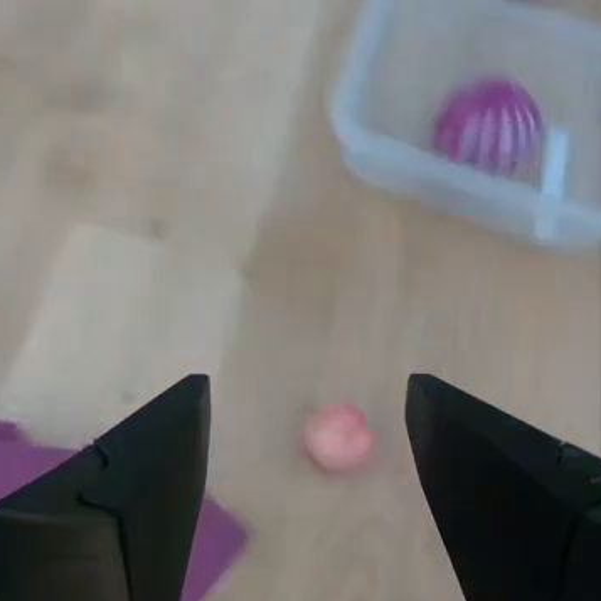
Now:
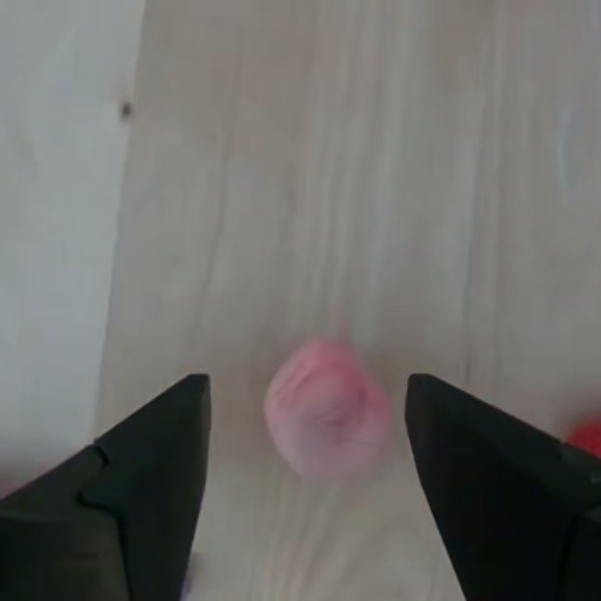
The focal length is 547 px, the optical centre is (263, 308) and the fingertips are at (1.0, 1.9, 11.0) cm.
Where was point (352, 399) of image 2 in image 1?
[355, 429]
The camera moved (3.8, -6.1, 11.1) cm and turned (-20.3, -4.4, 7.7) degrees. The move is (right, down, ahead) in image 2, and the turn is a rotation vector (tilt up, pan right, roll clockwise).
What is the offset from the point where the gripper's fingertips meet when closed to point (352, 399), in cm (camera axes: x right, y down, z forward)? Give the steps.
In image 1: (355, 429)
Lens distortion: small
With the camera's turn undone = (355, 429) rotated by (20.3, 4.4, -7.7) degrees = (400, 217)
Disparity in y = 217 - 399 = -182 px
Pixels from centre = 217 - 308 = -91 px
Depth = (focal length × move down - pixels from centre × move ahead) / disparity = (547 × (-6.1) - (-91) × 11.1) / (-182) = (-3336.7 - (-1010.1)) / (-182) = -2326.6 / (-182) = 12.8 cm
Right of the camera = (x - centre x) × depth / focal length = (352 - 263) × 12.8 / 547 = 2.1 cm
Down from the camera = (y - centre y) × depth / focal length = (399 - 308) × 12.8 / 547 = 2.1 cm
From the fingertips = (right, down, depth) - fingertips = (2.1, 2.1, 12.8) - (1.0, 1.9, 11.0) = (1.1, 0.2, 1.8) cm
Between the fingers? no
